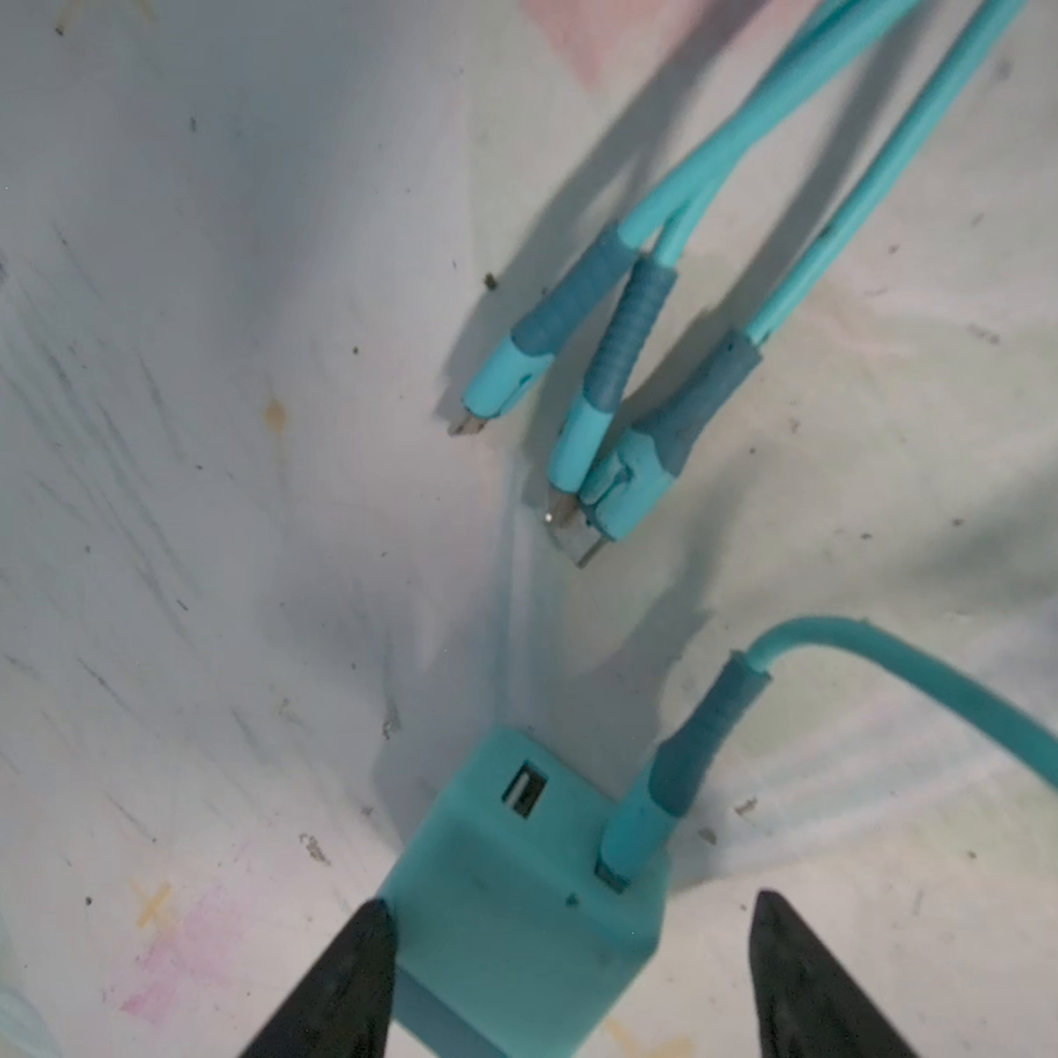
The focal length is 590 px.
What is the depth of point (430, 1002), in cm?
9.5
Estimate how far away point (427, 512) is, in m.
0.108
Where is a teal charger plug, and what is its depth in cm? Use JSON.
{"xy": [524, 945], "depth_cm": 9.0}
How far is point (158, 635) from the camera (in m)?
0.137
